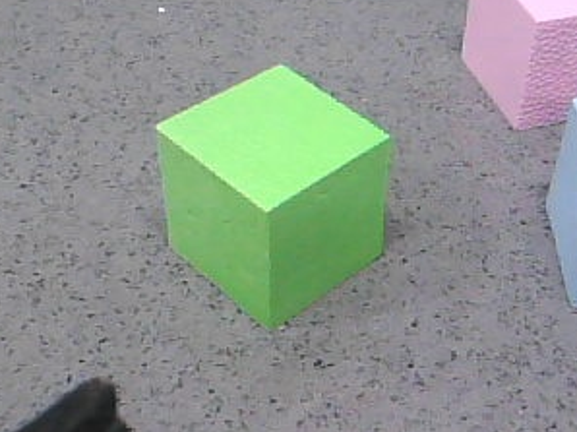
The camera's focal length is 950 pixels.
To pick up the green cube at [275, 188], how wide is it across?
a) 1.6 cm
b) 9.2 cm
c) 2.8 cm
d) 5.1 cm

b

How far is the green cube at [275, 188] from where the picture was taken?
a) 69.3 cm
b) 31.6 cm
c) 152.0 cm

b

